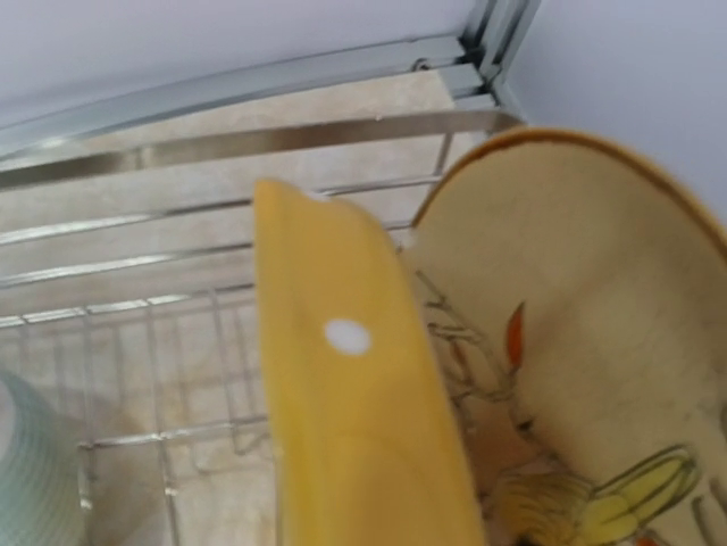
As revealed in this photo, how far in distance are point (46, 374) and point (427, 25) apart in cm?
33.3

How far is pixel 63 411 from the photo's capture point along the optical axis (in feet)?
0.822

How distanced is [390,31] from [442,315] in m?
0.262

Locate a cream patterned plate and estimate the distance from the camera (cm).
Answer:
(591, 341), 14.2 cm

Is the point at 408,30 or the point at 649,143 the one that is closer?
the point at 649,143

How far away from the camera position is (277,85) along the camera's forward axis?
36.9 cm

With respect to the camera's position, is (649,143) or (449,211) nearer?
(449,211)

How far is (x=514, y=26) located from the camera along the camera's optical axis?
15.13 inches

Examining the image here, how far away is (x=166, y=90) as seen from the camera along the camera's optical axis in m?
0.353

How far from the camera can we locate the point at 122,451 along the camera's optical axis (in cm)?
24.8

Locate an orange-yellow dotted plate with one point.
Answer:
(352,444)

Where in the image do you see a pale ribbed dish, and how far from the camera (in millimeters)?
[28, 477], 161 millimeters

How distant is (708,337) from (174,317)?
0.237m

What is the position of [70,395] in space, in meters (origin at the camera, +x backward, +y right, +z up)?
(-0.255, -0.136, -0.058)

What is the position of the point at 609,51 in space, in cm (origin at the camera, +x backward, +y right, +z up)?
(-32.3, 15.3, 13.5)

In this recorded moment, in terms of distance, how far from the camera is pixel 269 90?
0.366 meters

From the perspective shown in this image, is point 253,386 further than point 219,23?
No

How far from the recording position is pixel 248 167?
1.048 feet

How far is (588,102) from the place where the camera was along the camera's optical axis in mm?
351

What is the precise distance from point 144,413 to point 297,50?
253 mm
